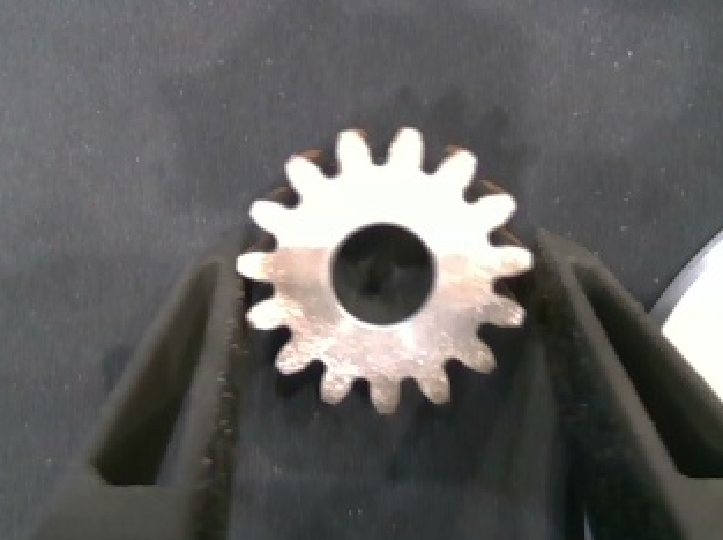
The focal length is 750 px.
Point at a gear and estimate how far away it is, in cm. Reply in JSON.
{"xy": [373, 195], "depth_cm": 11.0}
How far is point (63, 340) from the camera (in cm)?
13.6
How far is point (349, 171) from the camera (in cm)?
10.9
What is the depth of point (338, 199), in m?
0.110
